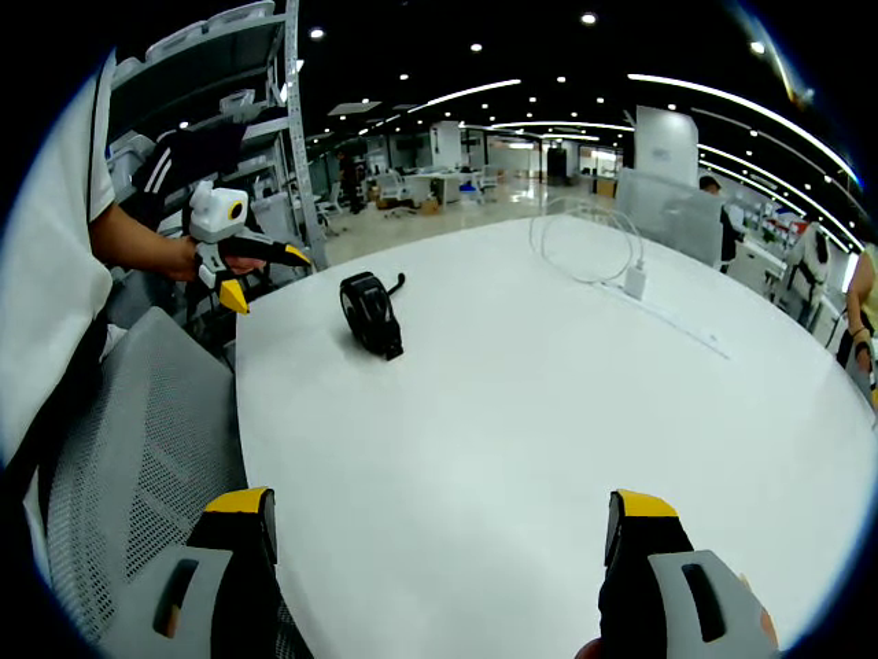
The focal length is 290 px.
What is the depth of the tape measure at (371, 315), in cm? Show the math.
Real size ≈ 9.3 cm
Endpoints: (370, 351), (373, 274)
Apparent size = √((373 − 370)² + (351 − 274)²) = 77 px
Distance = focal length × real size ÷ apparent size = 290 × 9.3 ÷ 77 = 35.0 cm
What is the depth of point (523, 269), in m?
0.506
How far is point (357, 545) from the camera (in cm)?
16.5
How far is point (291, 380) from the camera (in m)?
0.314
